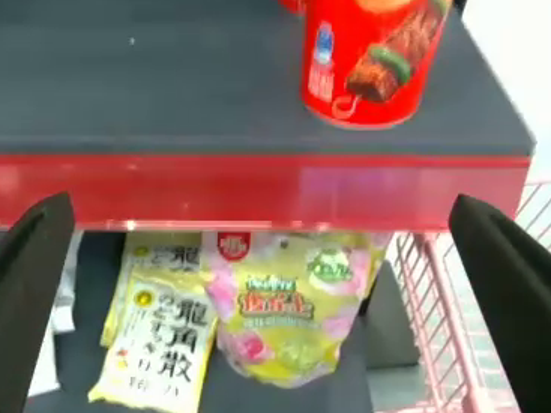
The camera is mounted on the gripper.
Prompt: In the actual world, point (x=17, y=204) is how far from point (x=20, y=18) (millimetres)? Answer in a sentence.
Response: It's about 173 mm.

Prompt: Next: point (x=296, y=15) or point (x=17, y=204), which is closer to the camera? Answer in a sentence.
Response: That's point (x=17, y=204).

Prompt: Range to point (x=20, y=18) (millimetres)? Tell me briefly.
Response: 346 mm, roughly.

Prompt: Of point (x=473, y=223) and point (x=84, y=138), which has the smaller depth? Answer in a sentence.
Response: That would be point (x=473, y=223).

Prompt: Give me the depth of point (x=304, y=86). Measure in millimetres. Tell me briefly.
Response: Close to 266 mm.

